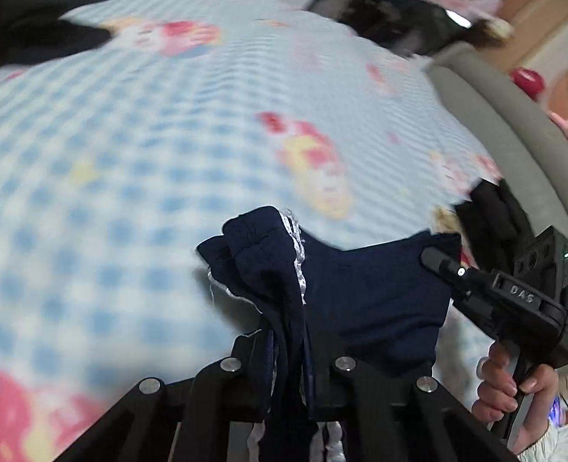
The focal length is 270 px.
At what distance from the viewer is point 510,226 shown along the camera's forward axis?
293 mm

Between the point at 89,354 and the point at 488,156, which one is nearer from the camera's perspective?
the point at 89,354

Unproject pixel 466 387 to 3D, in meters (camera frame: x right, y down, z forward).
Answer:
(0.228, 0.191, 0.231)

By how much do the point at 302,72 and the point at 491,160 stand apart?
2.694 feet

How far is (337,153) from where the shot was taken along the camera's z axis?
12.65 inches

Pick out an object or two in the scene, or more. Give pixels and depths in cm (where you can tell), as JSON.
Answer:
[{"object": "red toy", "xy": [529, 80]}, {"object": "navy shorts", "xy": [361, 290], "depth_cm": 18.9}, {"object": "bed sheet", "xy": [128, 139], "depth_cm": 17.2}]

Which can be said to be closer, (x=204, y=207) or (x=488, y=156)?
(x=204, y=207)

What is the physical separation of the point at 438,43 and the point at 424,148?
4.017ft

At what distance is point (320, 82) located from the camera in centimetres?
40.5

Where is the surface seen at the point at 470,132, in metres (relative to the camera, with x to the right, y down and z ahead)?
(0.745, -0.407, 0.827)

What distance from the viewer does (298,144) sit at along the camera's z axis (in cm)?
26.4

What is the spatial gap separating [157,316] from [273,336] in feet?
0.20

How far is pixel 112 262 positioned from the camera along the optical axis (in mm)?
120

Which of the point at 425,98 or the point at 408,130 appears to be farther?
the point at 425,98

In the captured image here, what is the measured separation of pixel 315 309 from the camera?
0.16 m

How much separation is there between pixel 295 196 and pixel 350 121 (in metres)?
0.26

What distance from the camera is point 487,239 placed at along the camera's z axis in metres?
0.34

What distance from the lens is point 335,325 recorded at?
163 millimetres
